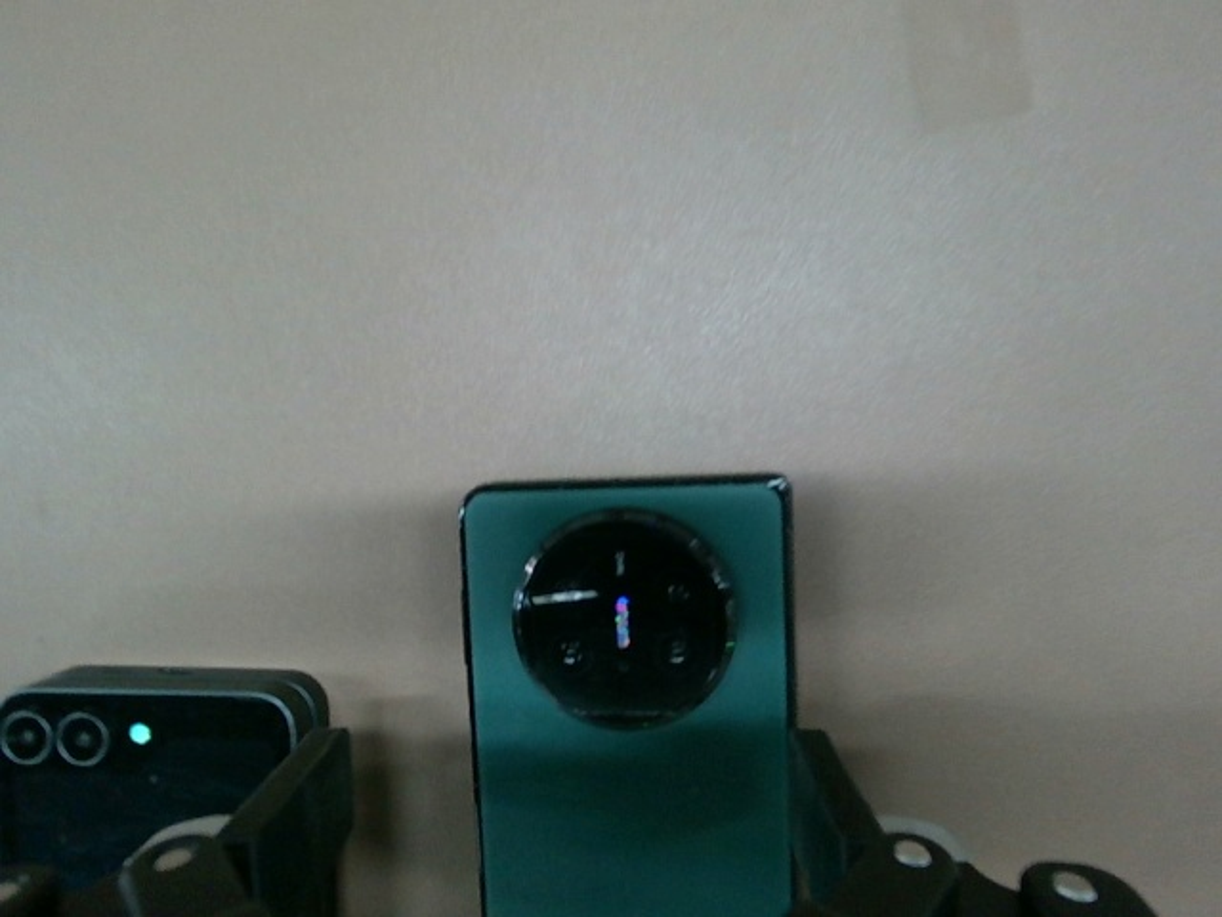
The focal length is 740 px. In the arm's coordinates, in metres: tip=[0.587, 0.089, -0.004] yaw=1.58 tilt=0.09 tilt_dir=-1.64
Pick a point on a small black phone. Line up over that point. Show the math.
Small black phone: pixel (163, 749)
Going straight down, the gripper lands at: (570, 746)
Offset right in the picture ≈ -0.087 m
Offset up in the picture ≈ 0.003 m
Picture right, in the arm's axes = (cos(yaw), sin(yaw)) = (cos(1.58), sin(1.58)) = (-0.009, 1.000)
Picture up, in the arm's axes = (-sin(yaw), cos(yaw)) = (-1.000, -0.009)
Move = offset right * picture right + offset up * picture up = -0.087 * (-0.009, 1.000) + 0.003 * (-1.000, -0.009) = (-0.002, -0.087) m
New position = tip + move = (0.587, 0.089) + (-0.002, -0.087) = (0.585, 0.002) m
Distance to move = sqrt((-0.002)^2 + (-0.087)^2) = 0.087 m
Already lined up (within 0.02 m)? 0.087 >= 0.02, so no
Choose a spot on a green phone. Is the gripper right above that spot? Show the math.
Green phone: pixel (631, 765)
Going straight down, the gripper lands at: (570, 746)
Offset right in the picture ≈ 0.015 m
Offset up in the picture ≈ 0.004 m
Picture right, in the arm's axes = (cos(yaw), sin(yaw)) = (cos(1.58), sin(1.58)) = (-0.009, 1.000)
Picture up, in the arm's axes = (-sin(yaw), cos(yaw)) = (-1.000, -0.009)
Move = offset right * picture right + offset up * picture up = 0.015 * (-0.009, 1.000) + 0.004 * (-1.000, -0.009) = (-0.004, 0.015) m
New position = tip + move = (0.587, 0.089) + (-0.004, 0.015) = (0.583, 0.104) m
Distance to move = sqrt((-0.004)^2 + 0.015^2) = 0.016 m
Lined up (within 0.02 m)? 0.016 < 0.02, so yes
